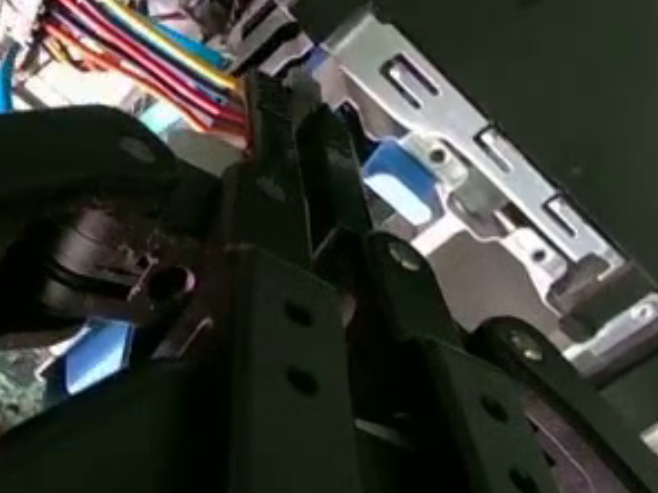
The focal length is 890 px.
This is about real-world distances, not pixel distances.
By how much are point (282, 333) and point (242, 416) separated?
1.5 cm

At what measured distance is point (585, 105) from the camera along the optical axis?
167 mm

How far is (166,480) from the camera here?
7.6cm

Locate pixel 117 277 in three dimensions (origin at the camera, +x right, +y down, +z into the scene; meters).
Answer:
(-0.027, 0.004, 0.110)

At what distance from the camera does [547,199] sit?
0.184 m

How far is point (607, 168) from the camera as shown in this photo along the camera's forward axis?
176 millimetres

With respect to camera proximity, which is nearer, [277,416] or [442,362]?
[277,416]

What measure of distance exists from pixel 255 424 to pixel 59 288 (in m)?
0.042

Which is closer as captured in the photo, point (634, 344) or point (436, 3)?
point (436, 3)

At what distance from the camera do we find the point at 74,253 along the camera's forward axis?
0.348 feet

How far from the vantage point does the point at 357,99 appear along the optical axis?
0.193 metres

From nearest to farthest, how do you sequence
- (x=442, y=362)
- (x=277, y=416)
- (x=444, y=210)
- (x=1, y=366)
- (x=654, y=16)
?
(x=277, y=416), (x=442, y=362), (x=654, y=16), (x=444, y=210), (x=1, y=366)

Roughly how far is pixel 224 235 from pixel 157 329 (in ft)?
0.055

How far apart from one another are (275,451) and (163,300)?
0.045m

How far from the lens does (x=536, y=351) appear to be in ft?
0.412

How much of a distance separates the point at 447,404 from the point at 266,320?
0.022 meters

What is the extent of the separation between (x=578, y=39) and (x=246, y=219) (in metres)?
0.081

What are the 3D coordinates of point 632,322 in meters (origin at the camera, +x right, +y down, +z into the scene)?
(0.066, 0.016, 0.205)

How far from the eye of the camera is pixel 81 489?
70 millimetres

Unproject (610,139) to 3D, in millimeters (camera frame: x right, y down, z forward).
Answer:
(52, -20, 172)

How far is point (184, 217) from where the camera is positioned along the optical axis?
0.115 metres

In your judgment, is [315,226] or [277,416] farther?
[315,226]

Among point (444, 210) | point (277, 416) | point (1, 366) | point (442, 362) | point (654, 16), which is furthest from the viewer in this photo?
point (1, 366)
